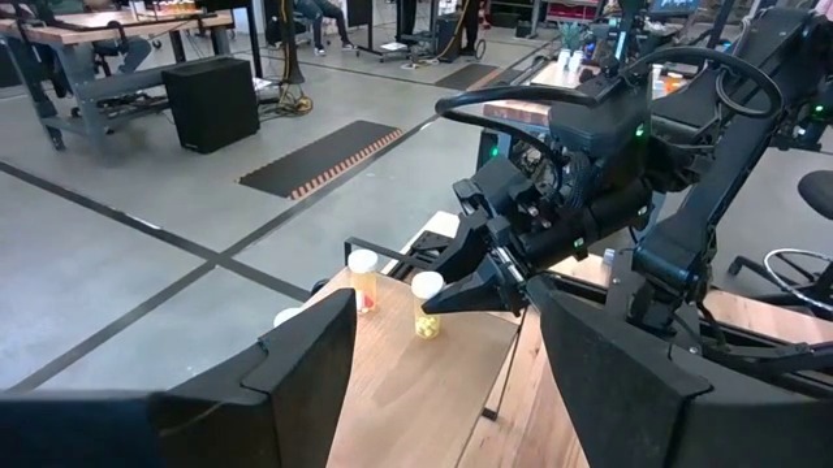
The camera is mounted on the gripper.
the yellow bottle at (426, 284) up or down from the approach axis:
down
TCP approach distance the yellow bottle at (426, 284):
23 cm
